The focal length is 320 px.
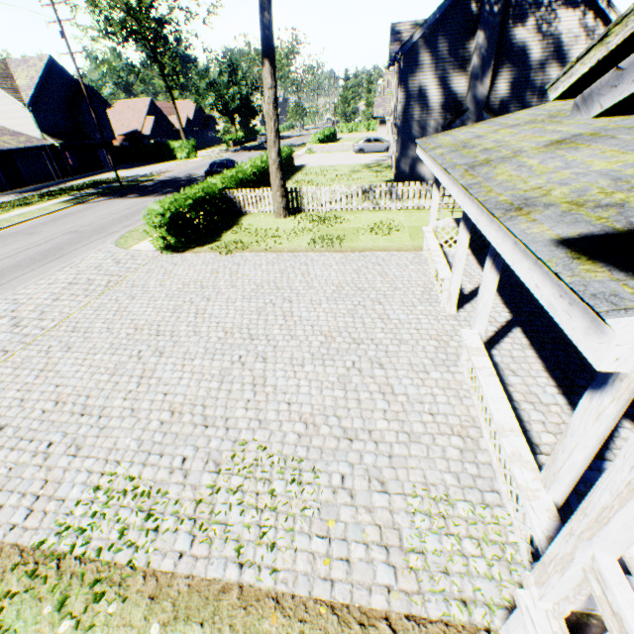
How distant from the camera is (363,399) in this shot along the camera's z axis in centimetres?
579

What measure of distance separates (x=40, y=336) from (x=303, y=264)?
305 inches

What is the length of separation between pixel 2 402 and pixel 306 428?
623 cm

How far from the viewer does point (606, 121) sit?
530 centimetres

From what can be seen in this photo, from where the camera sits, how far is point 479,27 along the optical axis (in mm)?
16031

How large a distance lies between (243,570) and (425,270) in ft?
28.9

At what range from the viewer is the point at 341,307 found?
852cm

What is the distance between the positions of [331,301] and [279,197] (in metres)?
8.92

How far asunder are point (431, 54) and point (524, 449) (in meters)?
21.3

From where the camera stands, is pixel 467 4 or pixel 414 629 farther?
pixel 467 4

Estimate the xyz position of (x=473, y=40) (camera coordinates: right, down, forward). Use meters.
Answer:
(8.25, -14.64, 16.77)

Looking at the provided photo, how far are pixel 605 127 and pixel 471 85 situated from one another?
636 inches

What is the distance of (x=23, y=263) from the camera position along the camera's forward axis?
13164mm

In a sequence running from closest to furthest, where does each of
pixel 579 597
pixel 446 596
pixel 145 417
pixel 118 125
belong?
pixel 579 597 < pixel 446 596 < pixel 145 417 < pixel 118 125

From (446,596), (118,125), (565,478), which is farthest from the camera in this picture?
(118,125)

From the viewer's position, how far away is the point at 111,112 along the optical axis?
1922 inches

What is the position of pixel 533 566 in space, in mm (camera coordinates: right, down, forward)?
(1871, 2154, 2740)

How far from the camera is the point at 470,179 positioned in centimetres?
452

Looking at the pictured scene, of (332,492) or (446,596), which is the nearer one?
(446,596)

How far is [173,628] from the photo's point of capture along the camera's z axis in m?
3.35

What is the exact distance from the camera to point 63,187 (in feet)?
97.9

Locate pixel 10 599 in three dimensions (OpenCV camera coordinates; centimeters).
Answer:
(-353, 326, 365)

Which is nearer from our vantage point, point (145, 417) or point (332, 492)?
point (332, 492)
